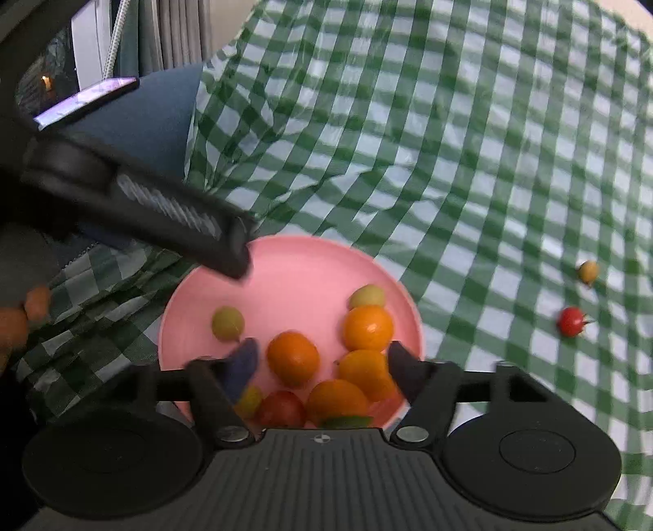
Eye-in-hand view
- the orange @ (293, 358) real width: 3.8cm
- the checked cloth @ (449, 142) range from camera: 40.1cm
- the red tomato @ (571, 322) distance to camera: 23.1cm
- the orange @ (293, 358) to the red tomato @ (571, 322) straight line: 27.4cm
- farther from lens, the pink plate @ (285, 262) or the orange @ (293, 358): The pink plate
